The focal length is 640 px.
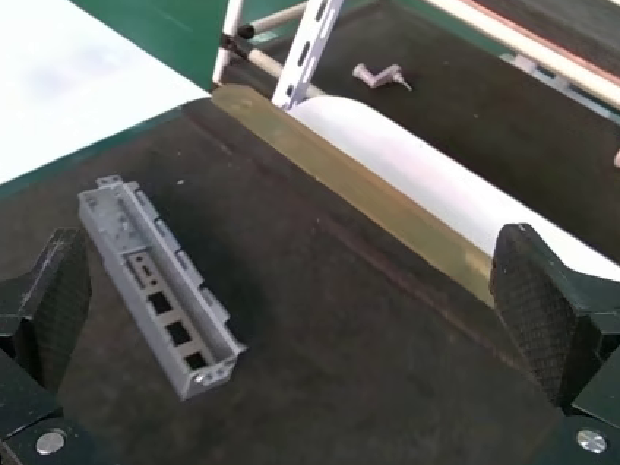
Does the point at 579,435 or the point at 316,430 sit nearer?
the point at 579,435

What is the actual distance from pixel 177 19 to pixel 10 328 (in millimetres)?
1887

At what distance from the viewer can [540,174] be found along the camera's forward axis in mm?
1383

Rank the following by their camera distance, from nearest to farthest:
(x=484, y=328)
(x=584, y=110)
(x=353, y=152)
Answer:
1. (x=484, y=328)
2. (x=353, y=152)
3. (x=584, y=110)

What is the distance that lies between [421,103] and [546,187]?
325 millimetres

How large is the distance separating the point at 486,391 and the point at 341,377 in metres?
0.084

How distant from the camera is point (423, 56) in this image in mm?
1617

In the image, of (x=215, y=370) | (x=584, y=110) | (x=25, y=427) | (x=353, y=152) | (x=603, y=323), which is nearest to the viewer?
(x=25, y=427)

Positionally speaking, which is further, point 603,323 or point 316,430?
point 316,430

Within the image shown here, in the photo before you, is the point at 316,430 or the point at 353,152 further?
the point at 353,152

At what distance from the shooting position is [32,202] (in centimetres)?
34.8

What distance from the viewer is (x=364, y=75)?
4.735ft

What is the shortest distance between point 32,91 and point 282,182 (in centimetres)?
31.1

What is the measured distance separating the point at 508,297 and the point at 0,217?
27.8 centimetres

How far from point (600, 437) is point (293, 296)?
0.915 ft

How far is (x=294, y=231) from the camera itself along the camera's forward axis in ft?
1.310

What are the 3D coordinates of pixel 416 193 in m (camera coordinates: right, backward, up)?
(0.089, -0.554, 0.033)

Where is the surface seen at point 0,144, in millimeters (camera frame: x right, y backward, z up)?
(-271, -532, 77)

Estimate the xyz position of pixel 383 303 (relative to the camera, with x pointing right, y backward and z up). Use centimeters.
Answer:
(4.2, -37.9, -4.1)

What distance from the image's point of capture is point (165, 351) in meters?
0.298

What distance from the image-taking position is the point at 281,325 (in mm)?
345

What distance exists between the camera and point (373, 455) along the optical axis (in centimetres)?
30.7

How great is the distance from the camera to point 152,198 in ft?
1.248
